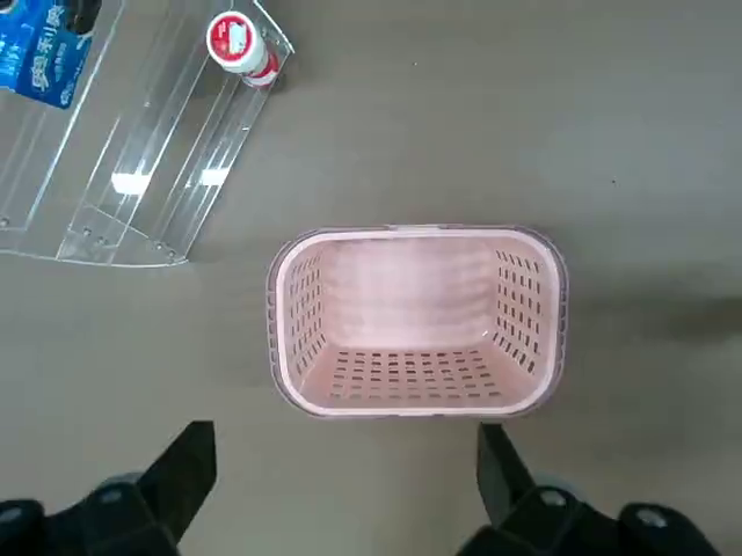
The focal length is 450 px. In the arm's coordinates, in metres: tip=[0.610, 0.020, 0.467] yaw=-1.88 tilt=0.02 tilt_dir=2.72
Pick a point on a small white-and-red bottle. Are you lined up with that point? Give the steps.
Small white-and-red bottle: pixel (240, 48)
Going straight down, the gripper lands at: (373, 270)
Gap right in the picture: about -0.135 m
Gap up in the picture: about 0.248 m
Picture right, in the arm's axes = (cos(yaw), sin(yaw)) = (cos(-1.88), sin(-1.88)) = (-0.304, -0.953)
Picture up, in the arm's axes = (-sin(yaw), cos(yaw)) = (0.953, -0.304)
Move = gap right * picture right + gap up * picture up = -0.135 * (-0.304, -0.953) + 0.248 * (0.953, -0.304) = (0.277, 0.053) m
Target = tip + move = (0.610, 0.020) + (0.277, 0.053) = (0.887, 0.073) m
Distance to move = sqrt(0.277^2 + 0.053^2) = 0.282 m
Lined up (within 0.02 m)? 0.282 >= 0.02, so no
